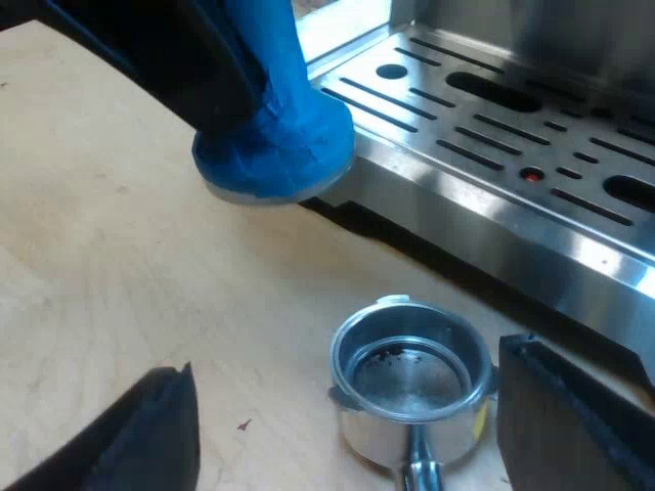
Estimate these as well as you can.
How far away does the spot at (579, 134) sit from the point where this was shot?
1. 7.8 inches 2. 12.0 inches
2

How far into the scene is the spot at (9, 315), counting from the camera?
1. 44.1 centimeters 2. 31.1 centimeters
2

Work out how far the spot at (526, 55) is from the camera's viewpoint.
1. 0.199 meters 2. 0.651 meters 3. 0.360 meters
3

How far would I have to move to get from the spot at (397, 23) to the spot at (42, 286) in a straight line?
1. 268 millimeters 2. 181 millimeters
1

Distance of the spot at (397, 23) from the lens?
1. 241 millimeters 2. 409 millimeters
2

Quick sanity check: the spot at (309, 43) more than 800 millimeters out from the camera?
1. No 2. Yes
1

